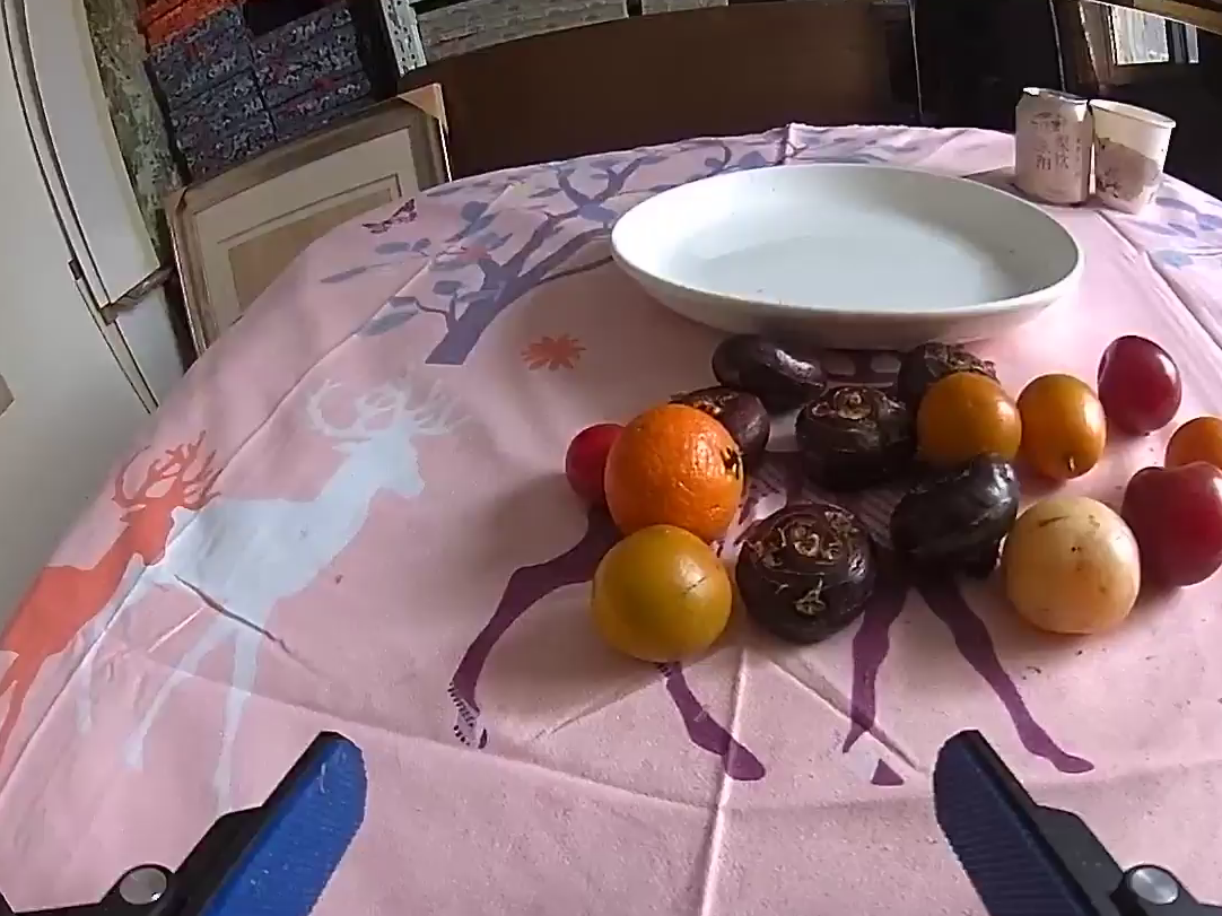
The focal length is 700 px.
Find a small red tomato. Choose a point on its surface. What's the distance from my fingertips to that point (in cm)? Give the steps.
Where the fingertips would meet: pixel (647, 727), depth ≈ 13.1 cm
Small red tomato: pixel (585, 463), depth ≈ 23.5 cm
Forward = object depth - fingertip depth = 23.5 - 13.1 = 10.4 cm
Right of the fingertips ≈ -2.1 cm
Down from the fingertips ≈ -6.3 cm
Distance = √(forward² + right² + down²) = √(10.4² + (-2.1)² + (-6.3)²) = 12.3 cm
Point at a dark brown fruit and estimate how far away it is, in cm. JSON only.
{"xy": [954, 520], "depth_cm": 17.9}
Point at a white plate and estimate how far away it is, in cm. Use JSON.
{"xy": [829, 254], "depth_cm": 36.9}
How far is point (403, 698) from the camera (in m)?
0.197
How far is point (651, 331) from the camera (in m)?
0.336
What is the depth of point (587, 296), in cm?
37.7
